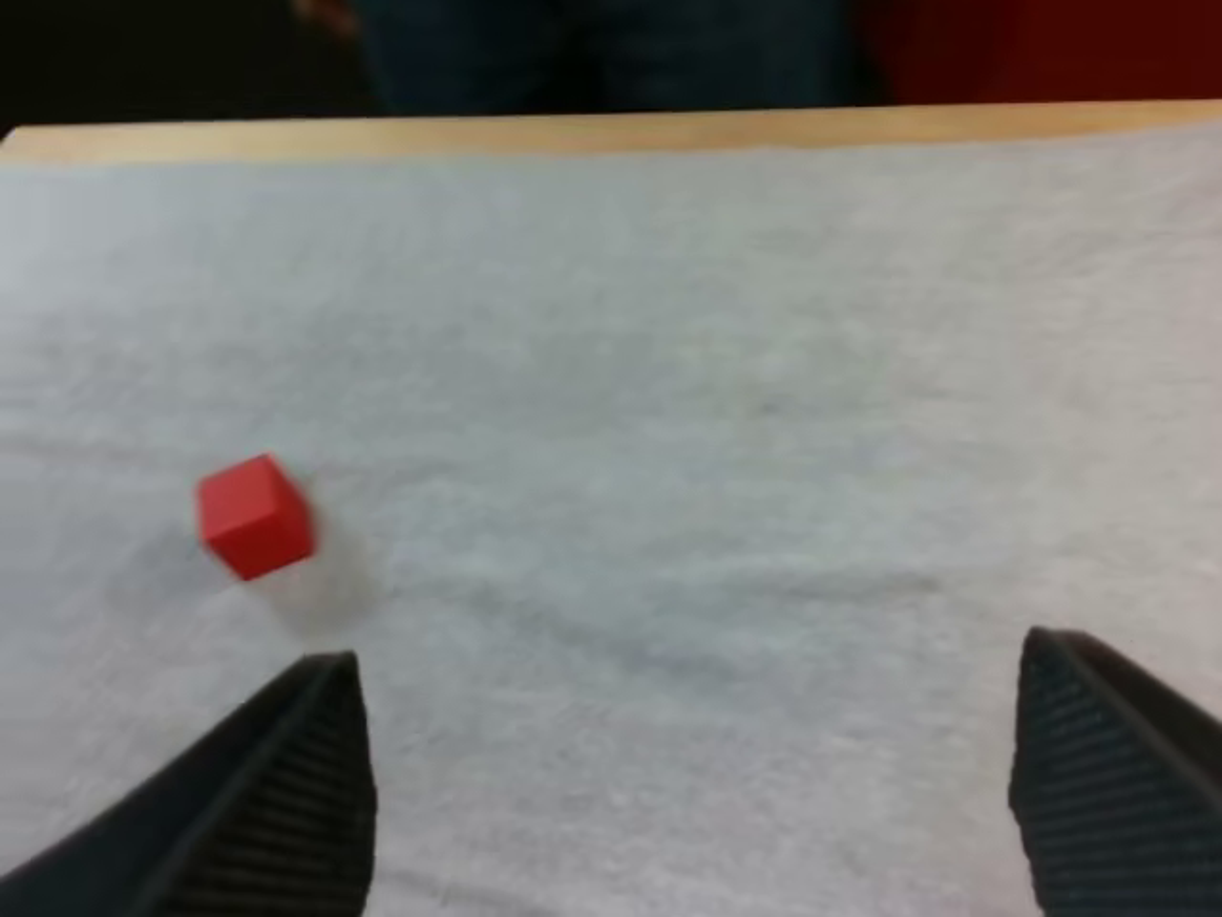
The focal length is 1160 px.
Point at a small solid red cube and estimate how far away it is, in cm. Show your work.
Pixel: (256, 526)
Edge pixels: (232, 466), (273, 569)
Size in pixels = √((273 - 232)² + (569 - 466)²) = 111 px
Physical size ≈ 5.4 cm
Distance from the camera = focal length × physical size / size in pixels = 1160 × 5.4 / 111 = 56.4 cm
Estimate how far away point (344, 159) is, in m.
0.743
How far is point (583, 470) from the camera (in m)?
0.566
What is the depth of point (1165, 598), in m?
0.465
